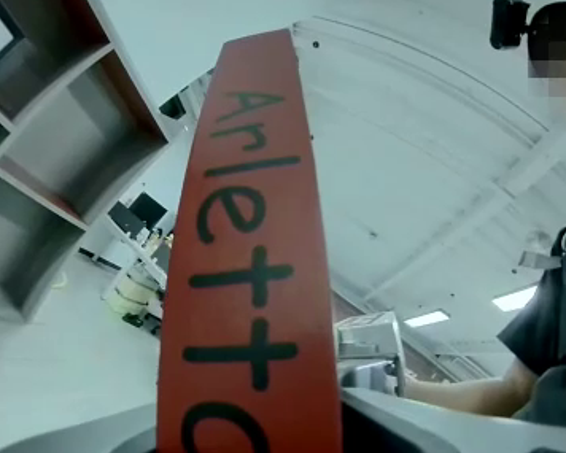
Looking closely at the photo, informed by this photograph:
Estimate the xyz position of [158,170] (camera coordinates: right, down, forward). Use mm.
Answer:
(-2084, -993, 3836)

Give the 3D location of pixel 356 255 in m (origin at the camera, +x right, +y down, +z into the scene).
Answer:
(1.300, 0.481, 4.097)

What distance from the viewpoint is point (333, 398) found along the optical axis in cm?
5.3

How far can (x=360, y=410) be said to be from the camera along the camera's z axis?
0.072m

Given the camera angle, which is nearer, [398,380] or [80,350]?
[398,380]

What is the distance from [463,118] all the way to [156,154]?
6.551ft

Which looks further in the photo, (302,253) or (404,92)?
(404,92)

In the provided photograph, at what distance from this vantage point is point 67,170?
47.6 cm

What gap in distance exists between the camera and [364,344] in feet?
0.700

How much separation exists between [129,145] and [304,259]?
26.83 inches

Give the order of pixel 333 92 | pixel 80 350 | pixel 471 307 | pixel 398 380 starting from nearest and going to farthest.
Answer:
pixel 398 380 → pixel 80 350 → pixel 333 92 → pixel 471 307

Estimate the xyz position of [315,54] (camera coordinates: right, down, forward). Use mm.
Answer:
(276, -1502, 1930)

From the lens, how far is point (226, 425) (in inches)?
1.99

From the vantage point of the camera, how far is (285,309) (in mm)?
66

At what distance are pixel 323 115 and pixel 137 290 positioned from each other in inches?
113.82

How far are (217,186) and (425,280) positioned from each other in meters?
3.878

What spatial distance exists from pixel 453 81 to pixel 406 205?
142.5 centimetres

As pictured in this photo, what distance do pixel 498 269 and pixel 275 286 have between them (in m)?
3.140

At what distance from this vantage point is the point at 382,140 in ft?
7.163

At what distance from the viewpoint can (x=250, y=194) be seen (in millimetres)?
83

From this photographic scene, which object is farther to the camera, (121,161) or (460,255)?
(460,255)

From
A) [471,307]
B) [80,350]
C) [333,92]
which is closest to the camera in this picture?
[80,350]

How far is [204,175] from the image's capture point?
88mm
